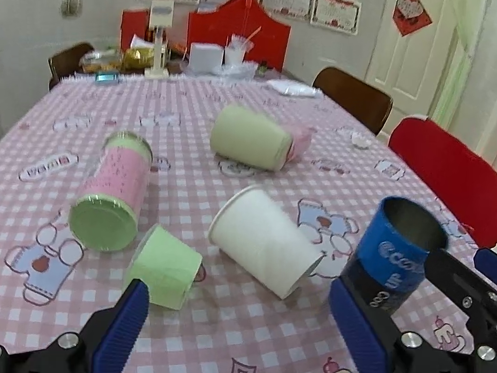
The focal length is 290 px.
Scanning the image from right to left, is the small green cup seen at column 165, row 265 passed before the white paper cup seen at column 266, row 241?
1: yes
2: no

2

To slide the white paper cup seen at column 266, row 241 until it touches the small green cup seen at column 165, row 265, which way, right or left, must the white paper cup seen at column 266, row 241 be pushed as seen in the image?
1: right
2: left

2

